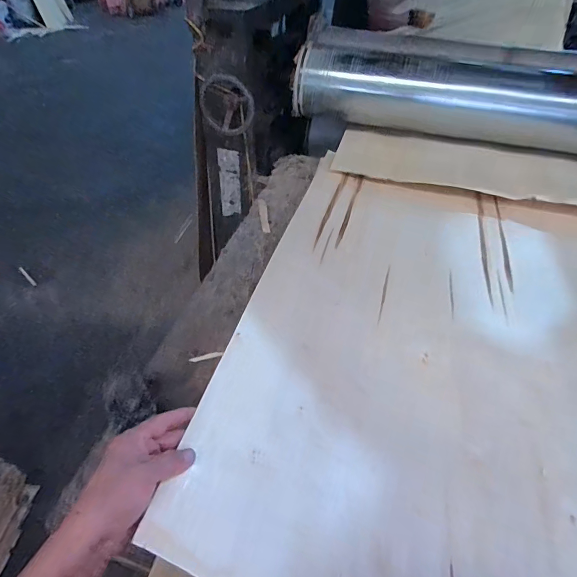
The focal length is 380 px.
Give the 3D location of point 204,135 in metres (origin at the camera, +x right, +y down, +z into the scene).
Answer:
(-0.264, -0.482, 1.194)

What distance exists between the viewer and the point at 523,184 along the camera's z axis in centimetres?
107.1

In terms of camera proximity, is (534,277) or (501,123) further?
(501,123)

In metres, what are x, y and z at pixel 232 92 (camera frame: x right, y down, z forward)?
(-0.154, -0.542, 1.045)

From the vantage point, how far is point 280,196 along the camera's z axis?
3.712 ft

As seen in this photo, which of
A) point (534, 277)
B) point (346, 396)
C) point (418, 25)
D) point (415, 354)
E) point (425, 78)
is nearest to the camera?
point (346, 396)

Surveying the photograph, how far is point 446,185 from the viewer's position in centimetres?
115.0

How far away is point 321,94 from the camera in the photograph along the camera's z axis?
1.161 metres

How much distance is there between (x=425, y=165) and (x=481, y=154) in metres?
0.179

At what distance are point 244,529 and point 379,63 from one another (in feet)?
3.954

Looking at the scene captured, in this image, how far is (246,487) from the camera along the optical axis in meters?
0.402

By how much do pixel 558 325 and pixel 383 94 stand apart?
31.31 inches

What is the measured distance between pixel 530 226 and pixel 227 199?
0.922 meters

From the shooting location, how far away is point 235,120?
1.101m

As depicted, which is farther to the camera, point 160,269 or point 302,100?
point 160,269

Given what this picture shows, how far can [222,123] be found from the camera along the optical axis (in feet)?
3.610

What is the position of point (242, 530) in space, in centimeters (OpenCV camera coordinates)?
(-4.5, 23.7, 37.1)

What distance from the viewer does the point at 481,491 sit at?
53.6cm

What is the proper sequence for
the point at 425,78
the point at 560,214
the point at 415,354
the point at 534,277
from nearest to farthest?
the point at 415,354 < the point at 534,277 < the point at 560,214 < the point at 425,78

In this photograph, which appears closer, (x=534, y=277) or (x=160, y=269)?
(x=534, y=277)

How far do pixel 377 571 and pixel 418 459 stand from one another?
0.546 feet

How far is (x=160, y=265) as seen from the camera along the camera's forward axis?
205.7cm

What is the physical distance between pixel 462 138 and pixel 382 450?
1085 millimetres
